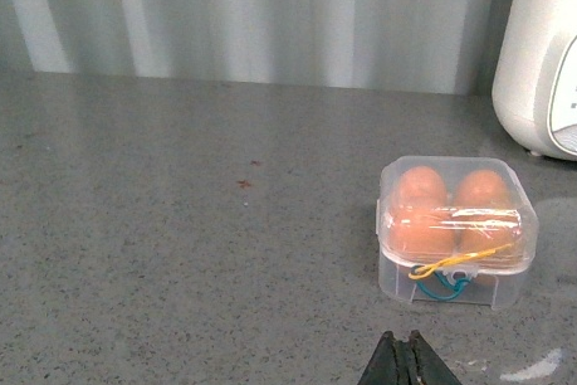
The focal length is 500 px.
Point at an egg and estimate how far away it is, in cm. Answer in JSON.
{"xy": [420, 186], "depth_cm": 34.0}
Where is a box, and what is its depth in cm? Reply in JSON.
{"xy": [456, 218], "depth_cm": 30.2}
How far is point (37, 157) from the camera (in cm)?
48.5
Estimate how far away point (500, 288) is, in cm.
31.7
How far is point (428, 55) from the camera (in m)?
0.715
